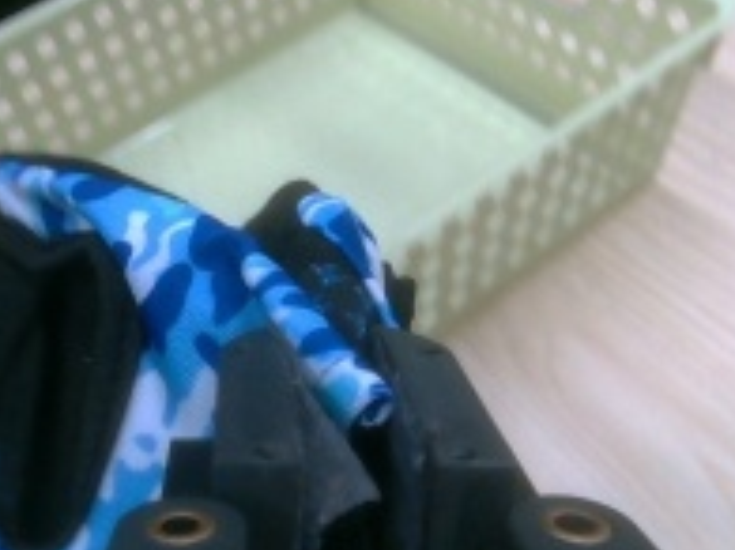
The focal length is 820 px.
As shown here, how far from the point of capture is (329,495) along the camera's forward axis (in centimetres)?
7.5

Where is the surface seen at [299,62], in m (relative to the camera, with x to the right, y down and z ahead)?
(-0.037, -0.111, 0.438)

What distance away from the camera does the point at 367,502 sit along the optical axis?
7.6cm

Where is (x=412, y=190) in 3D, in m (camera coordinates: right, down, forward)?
(0.019, -0.037, 0.378)

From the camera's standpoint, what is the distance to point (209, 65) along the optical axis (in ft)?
1.37

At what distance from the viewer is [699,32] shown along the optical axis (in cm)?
30.6

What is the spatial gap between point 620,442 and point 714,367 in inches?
1.87

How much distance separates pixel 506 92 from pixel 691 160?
8.9 cm

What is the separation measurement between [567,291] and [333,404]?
0.27 metres

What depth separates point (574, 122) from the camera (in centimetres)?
28.1

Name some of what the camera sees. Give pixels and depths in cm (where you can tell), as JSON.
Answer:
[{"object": "blue fabric", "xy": [190, 299]}, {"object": "perforated basket", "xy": [586, 152], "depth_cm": 30.5}]

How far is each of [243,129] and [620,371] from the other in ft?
0.69

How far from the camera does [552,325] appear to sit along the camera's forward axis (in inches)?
12.97

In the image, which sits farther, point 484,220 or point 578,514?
point 484,220

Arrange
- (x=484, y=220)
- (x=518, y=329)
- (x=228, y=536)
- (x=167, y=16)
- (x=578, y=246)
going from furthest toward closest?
(x=167, y=16) → (x=578, y=246) → (x=518, y=329) → (x=484, y=220) → (x=228, y=536)

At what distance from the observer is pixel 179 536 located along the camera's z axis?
58mm

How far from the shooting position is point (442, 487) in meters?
0.07

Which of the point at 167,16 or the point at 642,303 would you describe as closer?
the point at 642,303
